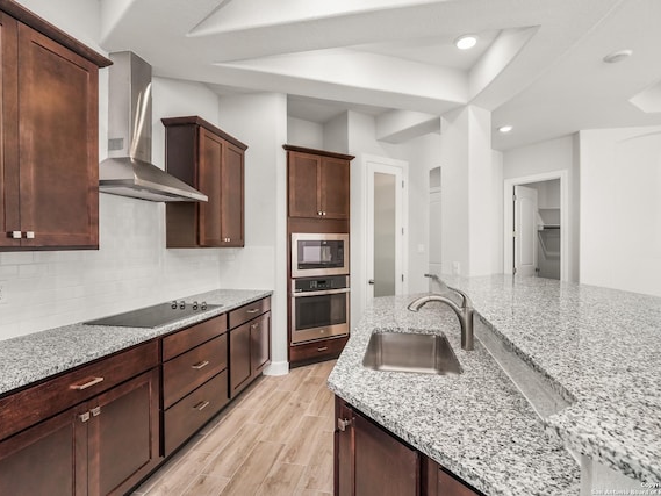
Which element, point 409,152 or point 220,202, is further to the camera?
point 409,152

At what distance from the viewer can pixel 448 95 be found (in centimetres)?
320

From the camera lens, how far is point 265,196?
3.54 metres

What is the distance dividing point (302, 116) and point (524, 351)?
13.2ft

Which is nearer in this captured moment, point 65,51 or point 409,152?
point 65,51

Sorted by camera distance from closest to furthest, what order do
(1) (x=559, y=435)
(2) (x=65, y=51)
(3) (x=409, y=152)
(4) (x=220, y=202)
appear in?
(1) (x=559, y=435)
(2) (x=65, y=51)
(4) (x=220, y=202)
(3) (x=409, y=152)

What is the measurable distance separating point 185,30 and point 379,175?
2.86 meters

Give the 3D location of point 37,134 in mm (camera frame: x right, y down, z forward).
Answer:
(-1312, -510, 1471)

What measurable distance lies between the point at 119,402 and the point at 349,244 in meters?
2.82

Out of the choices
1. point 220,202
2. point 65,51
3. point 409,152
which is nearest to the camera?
point 65,51

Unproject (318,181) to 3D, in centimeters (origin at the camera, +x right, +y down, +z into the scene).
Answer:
(-14, -74, 377)

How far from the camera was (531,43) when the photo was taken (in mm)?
2229

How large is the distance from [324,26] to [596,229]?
4.26m

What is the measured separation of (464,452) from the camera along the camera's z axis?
31.9 inches

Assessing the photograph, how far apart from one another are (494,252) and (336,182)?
119 inches

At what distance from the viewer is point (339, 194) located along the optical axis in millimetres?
3944

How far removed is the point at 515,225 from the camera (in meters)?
5.33

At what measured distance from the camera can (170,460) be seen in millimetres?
2114

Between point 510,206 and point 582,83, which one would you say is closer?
point 582,83

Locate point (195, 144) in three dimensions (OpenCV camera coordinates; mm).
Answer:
(-1109, -849, 2743)

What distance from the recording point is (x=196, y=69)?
2.57 m

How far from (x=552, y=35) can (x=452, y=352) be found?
80.3 inches

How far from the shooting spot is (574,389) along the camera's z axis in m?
0.74
